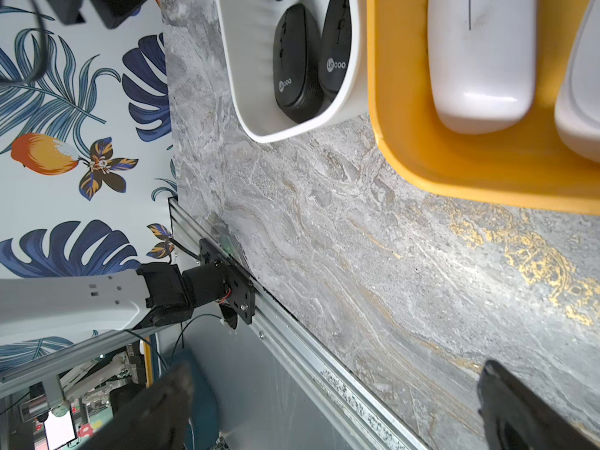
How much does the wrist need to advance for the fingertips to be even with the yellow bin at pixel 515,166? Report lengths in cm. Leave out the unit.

9.5

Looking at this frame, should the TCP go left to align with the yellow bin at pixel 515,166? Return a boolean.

False

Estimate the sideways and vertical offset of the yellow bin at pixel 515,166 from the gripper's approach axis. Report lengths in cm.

right by 9.7, then up by 3.7

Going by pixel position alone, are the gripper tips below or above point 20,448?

Above

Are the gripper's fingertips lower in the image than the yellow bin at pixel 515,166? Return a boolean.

True

